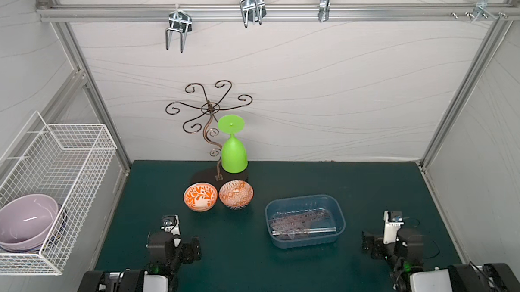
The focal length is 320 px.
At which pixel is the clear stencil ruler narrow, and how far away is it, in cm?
(281, 220), 105.0 cm
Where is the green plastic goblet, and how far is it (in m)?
(234, 160), 0.955 m
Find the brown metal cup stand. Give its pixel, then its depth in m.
(192, 127), 0.873 m
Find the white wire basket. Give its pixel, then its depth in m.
(55, 173), 0.771 m
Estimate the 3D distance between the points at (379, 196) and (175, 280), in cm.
76.2
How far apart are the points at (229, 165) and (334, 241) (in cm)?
41.1
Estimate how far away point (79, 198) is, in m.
0.660
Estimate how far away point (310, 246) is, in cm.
99.8
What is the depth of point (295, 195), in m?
1.063
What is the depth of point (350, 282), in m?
0.925
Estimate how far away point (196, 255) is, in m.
0.902
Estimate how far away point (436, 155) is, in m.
1.210
